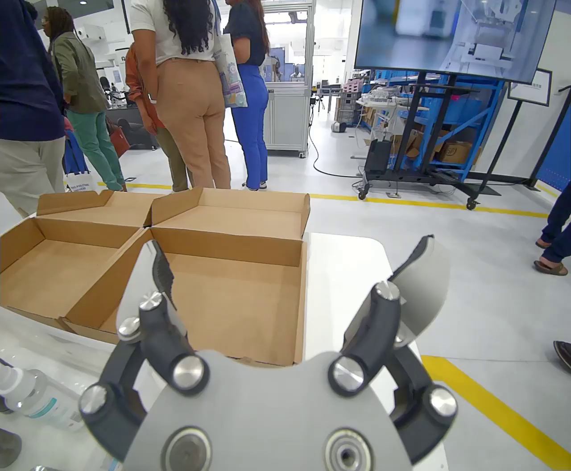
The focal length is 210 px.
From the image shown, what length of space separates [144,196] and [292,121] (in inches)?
100.23

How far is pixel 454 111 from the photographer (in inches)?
69.29

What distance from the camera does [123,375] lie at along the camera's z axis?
0.071 meters

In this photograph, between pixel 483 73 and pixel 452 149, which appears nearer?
pixel 483 73

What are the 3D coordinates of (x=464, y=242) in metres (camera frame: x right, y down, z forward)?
(1.323, 0.115, 1.415)

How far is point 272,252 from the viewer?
0.422 metres

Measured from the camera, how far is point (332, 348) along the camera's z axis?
30.0 cm

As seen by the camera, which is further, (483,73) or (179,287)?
(483,73)

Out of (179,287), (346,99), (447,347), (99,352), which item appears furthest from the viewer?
(346,99)

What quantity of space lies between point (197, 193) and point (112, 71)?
453.8cm

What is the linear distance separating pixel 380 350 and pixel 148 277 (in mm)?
97

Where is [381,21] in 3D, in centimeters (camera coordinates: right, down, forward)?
(64.6, -126.7, 120.4)

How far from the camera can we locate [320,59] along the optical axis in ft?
13.464

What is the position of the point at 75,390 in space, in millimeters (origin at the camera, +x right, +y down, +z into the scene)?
(-268, 218, 256)

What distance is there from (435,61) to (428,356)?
176.6 cm

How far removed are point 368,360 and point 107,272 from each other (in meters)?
0.410

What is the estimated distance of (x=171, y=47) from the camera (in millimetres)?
973

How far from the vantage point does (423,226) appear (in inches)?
62.53

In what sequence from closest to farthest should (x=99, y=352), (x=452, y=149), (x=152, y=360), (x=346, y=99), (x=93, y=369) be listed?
1. (x=152, y=360)
2. (x=99, y=352)
3. (x=93, y=369)
4. (x=452, y=149)
5. (x=346, y=99)

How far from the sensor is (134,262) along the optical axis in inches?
15.36

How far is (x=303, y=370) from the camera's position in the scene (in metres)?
0.058

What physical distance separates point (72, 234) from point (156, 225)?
231mm

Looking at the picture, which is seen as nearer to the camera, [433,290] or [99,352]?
[433,290]
